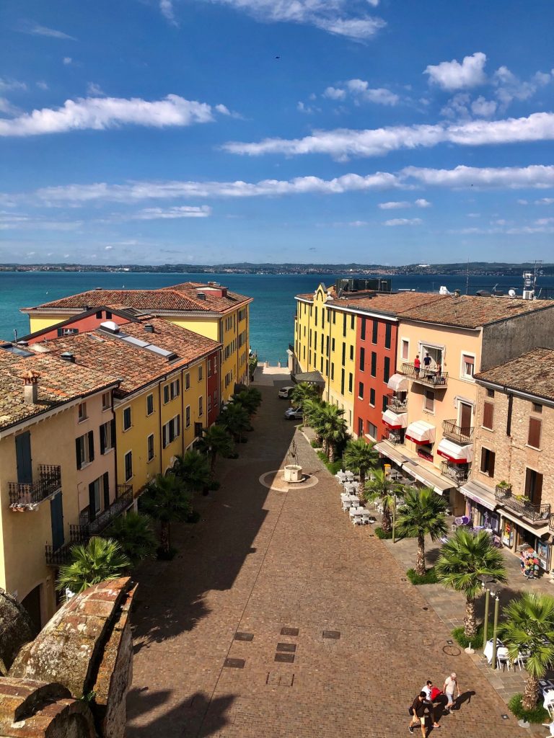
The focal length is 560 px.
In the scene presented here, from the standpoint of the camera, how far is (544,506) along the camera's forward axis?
26.3 m

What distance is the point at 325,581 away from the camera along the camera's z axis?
2731 cm

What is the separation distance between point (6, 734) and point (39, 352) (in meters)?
26.4

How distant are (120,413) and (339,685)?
16456mm

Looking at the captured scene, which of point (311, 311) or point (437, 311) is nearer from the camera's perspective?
point (437, 311)

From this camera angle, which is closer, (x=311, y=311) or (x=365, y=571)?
(x=365, y=571)

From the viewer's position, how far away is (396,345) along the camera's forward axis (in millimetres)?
41656

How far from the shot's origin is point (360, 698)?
19.4m

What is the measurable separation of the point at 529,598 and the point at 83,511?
18465mm

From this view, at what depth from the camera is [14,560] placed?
1983 centimetres

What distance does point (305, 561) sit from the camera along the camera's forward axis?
29.5 m

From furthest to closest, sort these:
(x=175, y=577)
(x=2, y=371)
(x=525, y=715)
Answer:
(x=175, y=577), (x=2, y=371), (x=525, y=715)

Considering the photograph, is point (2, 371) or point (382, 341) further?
point (382, 341)

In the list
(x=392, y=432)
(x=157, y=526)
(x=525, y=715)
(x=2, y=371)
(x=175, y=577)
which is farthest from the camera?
(x=392, y=432)

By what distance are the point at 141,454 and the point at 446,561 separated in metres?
18.0

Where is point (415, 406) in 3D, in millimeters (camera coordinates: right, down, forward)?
(9479, 2599, 38531)

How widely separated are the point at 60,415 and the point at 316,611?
13842mm

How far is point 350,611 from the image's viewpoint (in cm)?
2473

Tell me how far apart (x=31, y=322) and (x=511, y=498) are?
47.7 metres

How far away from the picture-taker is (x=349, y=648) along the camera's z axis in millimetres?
22125

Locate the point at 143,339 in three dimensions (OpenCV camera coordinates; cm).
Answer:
(-996, -224, 4203)

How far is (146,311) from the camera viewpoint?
5525 centimetres

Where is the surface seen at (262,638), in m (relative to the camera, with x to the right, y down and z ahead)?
(-0.60, 10.88, 22.62)
